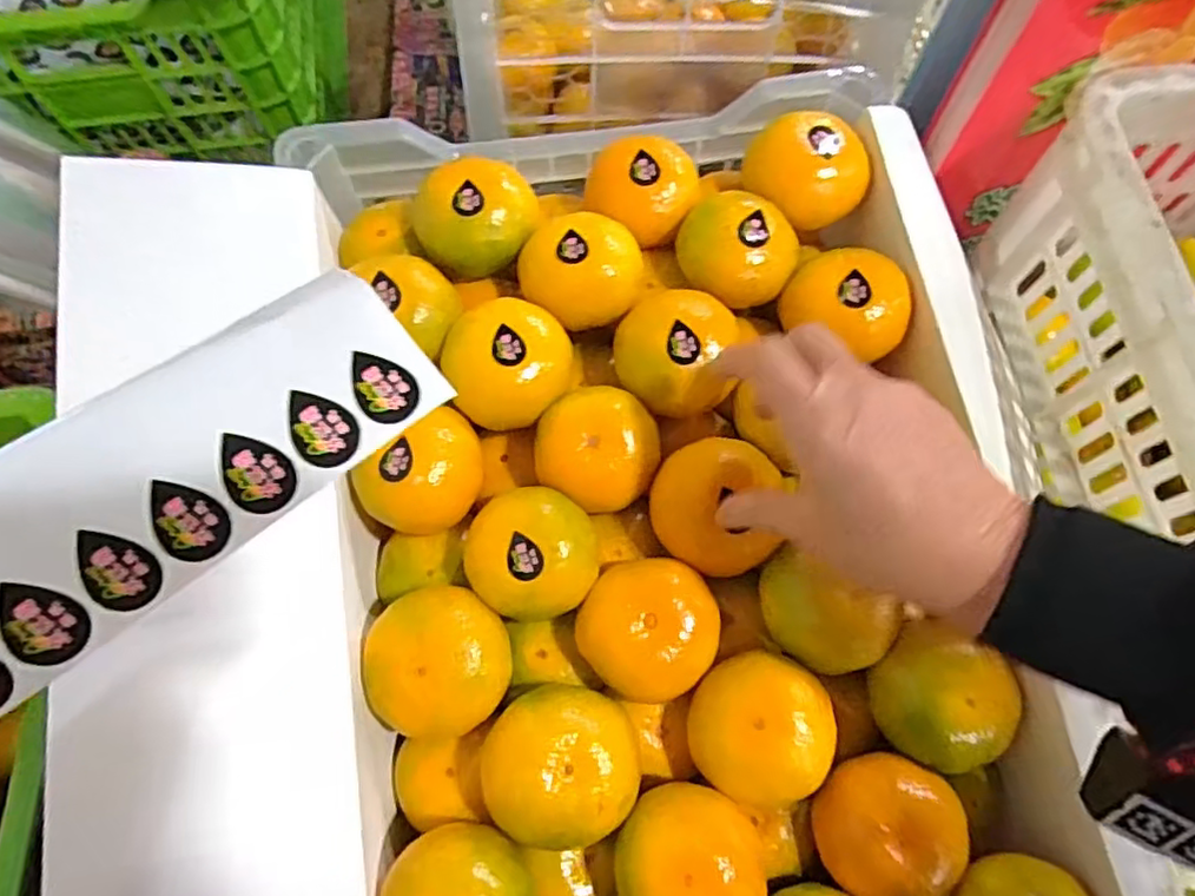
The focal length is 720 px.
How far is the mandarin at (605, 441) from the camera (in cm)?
38.2
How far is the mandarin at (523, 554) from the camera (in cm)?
36.3
